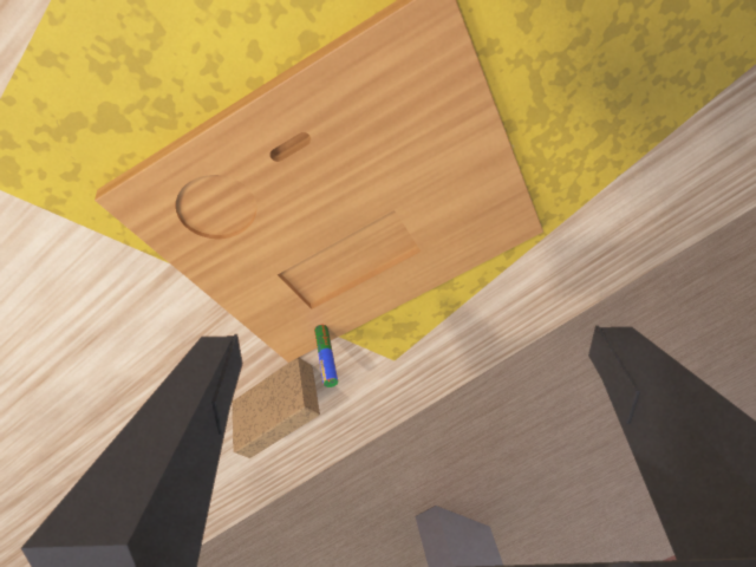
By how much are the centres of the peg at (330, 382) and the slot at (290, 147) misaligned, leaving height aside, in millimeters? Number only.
131
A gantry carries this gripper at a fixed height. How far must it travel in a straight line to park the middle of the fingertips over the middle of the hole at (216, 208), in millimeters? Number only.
90
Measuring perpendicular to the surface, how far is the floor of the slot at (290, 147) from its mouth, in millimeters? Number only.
8
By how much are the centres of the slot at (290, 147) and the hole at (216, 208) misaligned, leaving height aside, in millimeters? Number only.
49
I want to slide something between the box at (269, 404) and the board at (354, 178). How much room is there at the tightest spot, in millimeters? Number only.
9
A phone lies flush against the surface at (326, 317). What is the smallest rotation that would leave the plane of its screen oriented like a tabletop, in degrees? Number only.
0
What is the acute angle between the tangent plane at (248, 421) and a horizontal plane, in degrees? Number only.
90
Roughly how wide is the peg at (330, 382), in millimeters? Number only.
9
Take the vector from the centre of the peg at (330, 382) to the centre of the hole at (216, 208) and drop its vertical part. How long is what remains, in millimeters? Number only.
111
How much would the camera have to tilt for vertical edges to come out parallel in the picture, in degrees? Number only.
44
